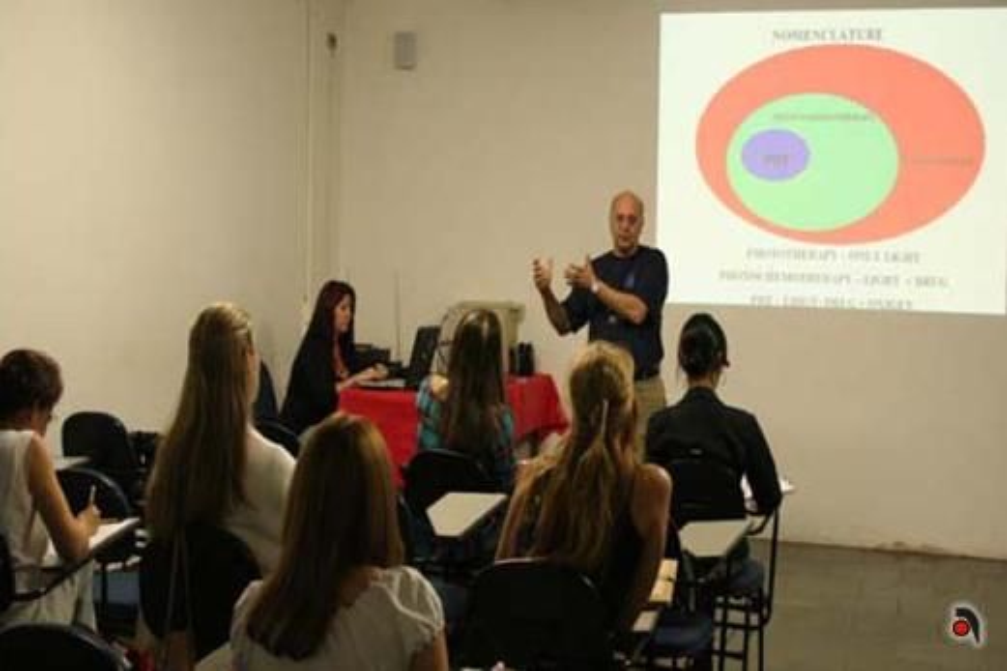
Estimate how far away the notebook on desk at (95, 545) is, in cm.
315.0
